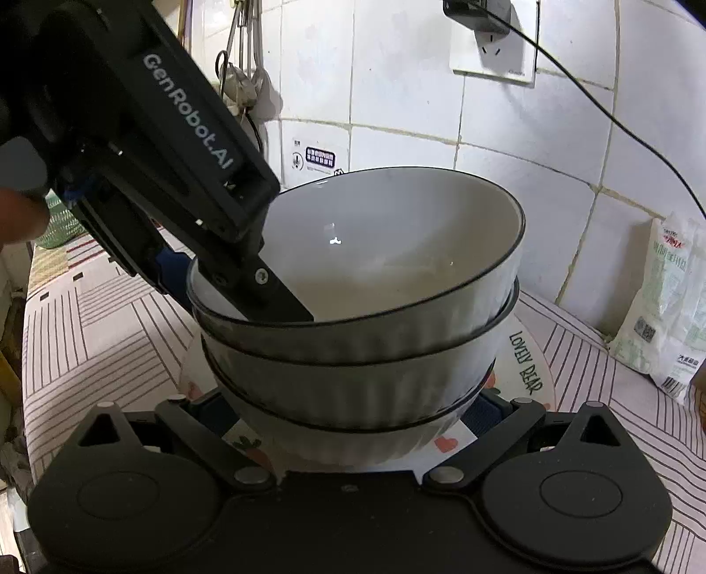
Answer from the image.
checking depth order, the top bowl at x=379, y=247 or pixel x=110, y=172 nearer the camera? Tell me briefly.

Of the top bowl at x=379, y=247 and pixel x=110, y=172, the shallower in depth is pixel x=110, y=172.

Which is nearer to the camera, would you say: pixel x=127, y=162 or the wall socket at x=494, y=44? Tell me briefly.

Of pixel x=127, y=162 and the wall socket at x=494, y=44, the camera is closer to pixel x=127, y=162.

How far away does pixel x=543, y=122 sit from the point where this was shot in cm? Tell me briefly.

In camera coordinates, pixel x=543, y=122 has a depth of 23.5 cm.

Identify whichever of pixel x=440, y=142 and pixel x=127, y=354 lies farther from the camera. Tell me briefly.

Measured from the camera, the farther of pixel x=440, y=142 and pixel x=127, y=354 is pixel x=440, y=142.

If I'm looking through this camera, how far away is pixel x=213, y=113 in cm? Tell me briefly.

In camera coordinates, pixel x=213, y=113 has a depth of 6.9 cm.

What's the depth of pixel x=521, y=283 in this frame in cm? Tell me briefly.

The camera is separated from pixel x=521, y=283 by 33.2 cm.

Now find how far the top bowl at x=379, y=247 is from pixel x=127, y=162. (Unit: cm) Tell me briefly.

Pixel x=127, y=162 and the top bowl at x=379, y=247 are 11.4 cm apart.

